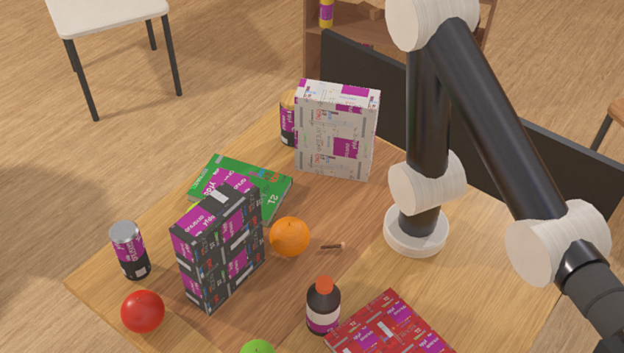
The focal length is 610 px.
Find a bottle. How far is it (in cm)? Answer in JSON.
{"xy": [322, 306], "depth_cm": 103.3}
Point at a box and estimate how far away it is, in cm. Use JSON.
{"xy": [220, 243], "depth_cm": 102.5}
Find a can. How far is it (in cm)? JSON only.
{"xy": [130, 250], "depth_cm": 109.9}
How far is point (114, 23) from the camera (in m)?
2.374
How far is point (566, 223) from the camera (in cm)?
86.3
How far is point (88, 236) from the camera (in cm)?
225.4
